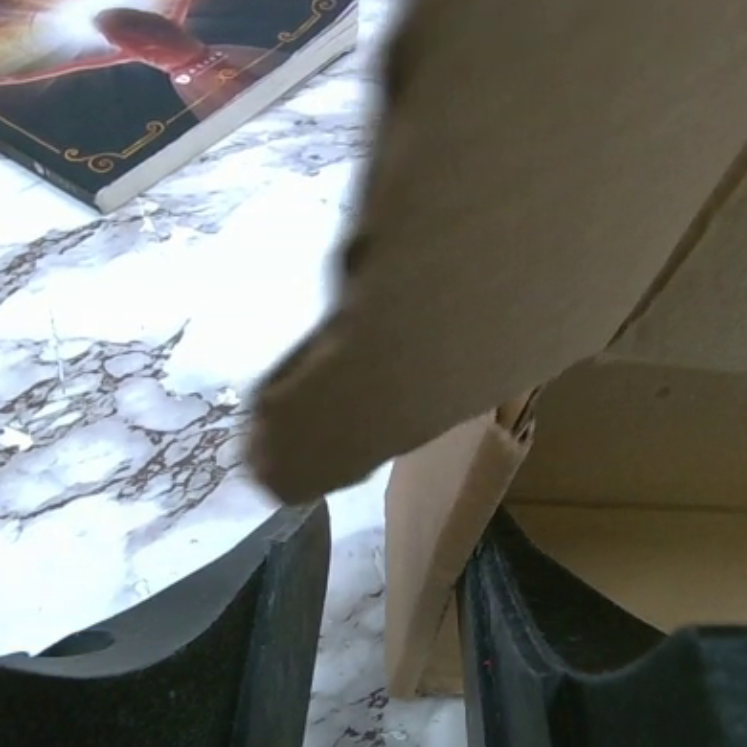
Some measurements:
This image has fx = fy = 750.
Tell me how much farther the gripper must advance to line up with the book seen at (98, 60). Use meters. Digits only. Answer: 0.196
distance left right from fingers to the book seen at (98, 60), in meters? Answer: left: 0.113
